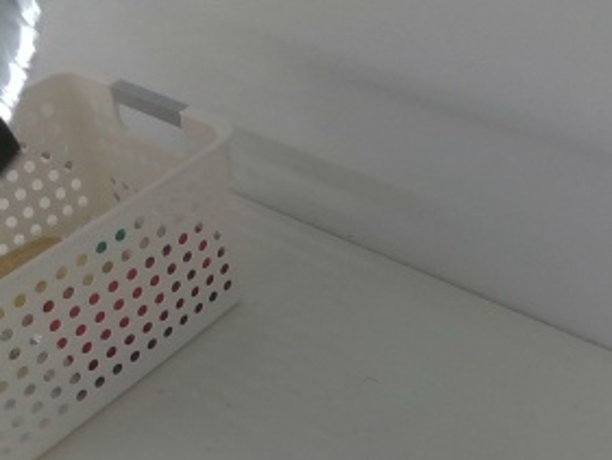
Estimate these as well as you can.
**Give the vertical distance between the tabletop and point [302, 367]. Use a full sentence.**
Point [302, 367] is 0.0 cm above the tabletop.

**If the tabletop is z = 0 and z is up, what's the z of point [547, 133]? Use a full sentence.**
Measured up from the tabletop, point [547, 133] is at 15.3 cm.

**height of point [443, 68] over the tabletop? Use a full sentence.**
Relative to the tabletop, the height of point [443, 68] is 17.7 cm.

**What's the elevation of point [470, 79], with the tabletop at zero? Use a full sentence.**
Measured up from the tabletop, point [470, 79] is at 17.5 cm.

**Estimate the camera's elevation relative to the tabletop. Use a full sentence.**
The lens's height over the tabletop is 47.2 cm.

